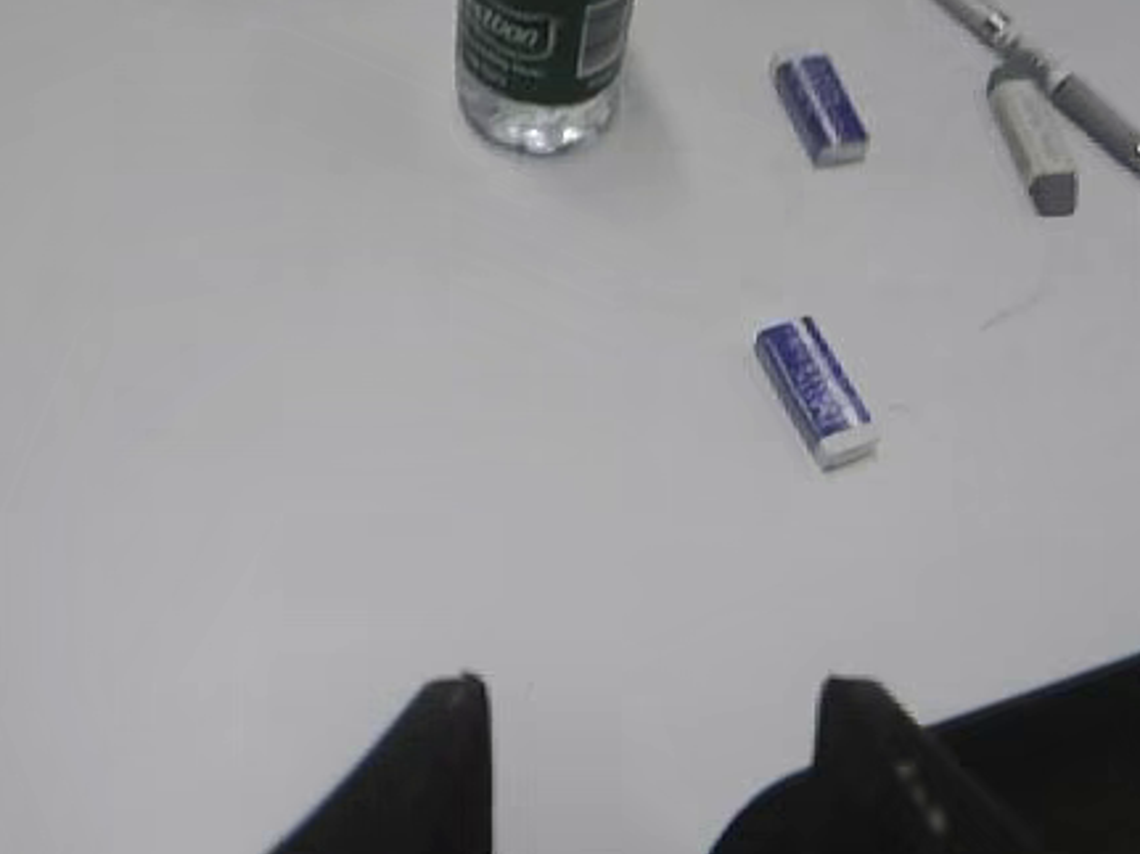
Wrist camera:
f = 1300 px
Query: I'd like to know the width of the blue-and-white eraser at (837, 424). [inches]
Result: Approx. 0.9in.
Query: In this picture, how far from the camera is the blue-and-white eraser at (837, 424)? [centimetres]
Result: Approx. 40.7cm.
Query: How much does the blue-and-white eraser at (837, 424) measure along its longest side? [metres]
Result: Approx. 0.051m.
